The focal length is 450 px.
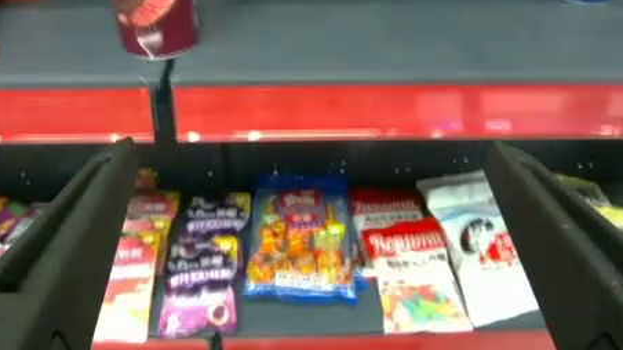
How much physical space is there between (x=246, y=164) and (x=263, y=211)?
0.332 feet

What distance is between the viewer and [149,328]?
0.63 metres

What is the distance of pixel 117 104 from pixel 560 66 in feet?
1.15

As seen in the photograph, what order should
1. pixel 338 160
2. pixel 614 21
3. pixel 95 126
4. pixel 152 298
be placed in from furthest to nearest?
pixel 338 160 > pixel 152 298 > pixel 614 21 > pixel 95 126

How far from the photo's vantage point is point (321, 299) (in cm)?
66.6

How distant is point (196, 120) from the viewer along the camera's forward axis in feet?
1.13

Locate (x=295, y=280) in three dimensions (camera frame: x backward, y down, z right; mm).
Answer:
(-665, 156, -25)

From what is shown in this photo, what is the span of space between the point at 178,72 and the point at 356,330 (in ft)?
1.51

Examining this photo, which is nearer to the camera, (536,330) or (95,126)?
(95,126)

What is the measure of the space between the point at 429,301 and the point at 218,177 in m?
0.41

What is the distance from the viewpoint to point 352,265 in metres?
0.70

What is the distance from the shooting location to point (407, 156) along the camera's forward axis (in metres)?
0.82

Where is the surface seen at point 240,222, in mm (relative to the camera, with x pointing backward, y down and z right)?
(-747, 80, -120)

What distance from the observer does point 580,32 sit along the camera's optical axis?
1.392ft

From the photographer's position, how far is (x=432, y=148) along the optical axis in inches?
32.16

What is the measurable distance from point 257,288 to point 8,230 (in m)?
0.44

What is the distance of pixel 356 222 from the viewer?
77.0 centimetres

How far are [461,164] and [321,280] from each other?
0.35m

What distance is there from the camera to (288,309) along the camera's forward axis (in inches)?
26.07

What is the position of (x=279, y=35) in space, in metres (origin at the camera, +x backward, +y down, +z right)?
(-0.405, -0.125, -0.030)

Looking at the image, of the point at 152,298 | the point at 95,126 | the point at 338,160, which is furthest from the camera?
the point at 338,160

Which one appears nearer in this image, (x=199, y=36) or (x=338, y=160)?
(x=199, y=36)

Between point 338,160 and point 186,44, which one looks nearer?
point 186,44
